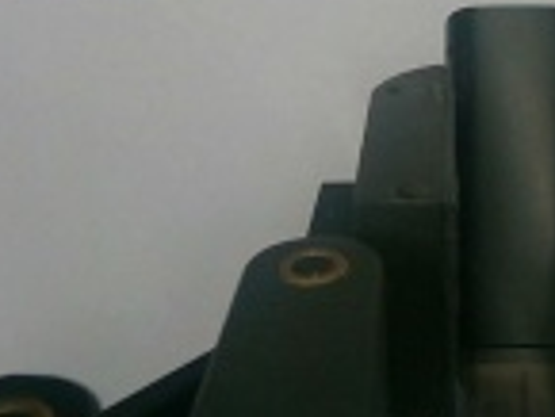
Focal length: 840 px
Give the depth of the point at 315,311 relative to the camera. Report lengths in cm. approx. 6.9 cm
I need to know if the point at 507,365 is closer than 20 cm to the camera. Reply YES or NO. YES
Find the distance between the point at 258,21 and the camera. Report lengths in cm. approx. 16.1 cm
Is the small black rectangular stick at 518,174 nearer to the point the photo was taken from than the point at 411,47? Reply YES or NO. YES
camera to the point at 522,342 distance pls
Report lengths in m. approx. 0.089 m
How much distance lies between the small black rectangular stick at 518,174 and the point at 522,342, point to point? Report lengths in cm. approx. 1.9 cm
